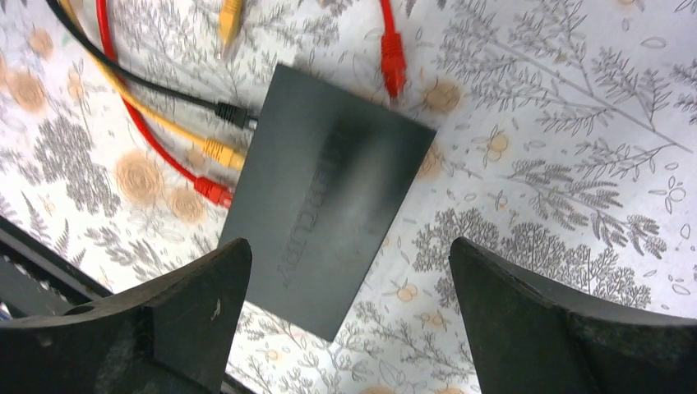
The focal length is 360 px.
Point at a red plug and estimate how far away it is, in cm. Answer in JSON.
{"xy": [214, 190], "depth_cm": 24.1}
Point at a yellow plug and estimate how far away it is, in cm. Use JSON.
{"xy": [228, 32], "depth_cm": 21.7}
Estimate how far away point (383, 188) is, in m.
0.211
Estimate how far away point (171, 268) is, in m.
0.285
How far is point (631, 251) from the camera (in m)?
0.219
